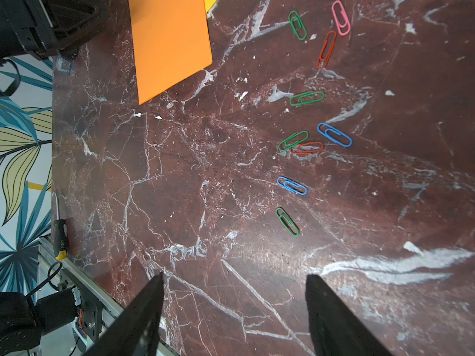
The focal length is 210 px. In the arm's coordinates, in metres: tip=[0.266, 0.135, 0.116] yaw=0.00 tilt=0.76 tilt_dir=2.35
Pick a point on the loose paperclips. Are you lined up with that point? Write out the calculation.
Loose paperclips: at (306, 144)
Going straight down, the gripper lands at: (302, 234)
Error right in the picture: about 0.005 m
Error up in the picture: about 0.073 m
Picture right, in the arm's axes = (cos(yaw), sin(yaw)) = (cos(0.00), sin(0.00)) = (1.000, 0.000)
Picture up, in the arm's axes = (-sin(yaw), cos(yaw)) = (0.000, 1.000)
Move = error right * picture right + error up * picture up = 0.005 * (1.000, 0.000) + 0.073 * (0.000, 1.000) = (0.005, 0.073) m
Goal = tip + move = (0.266, 0.135) + (0.005, 0.073) = (0.271, 0.208) m
Length of the move = sqrt(0.005^2 + 0.073^2) = 0.073 m
Lined up (within 0.02 m)? 0.073 >= 0.02, so no
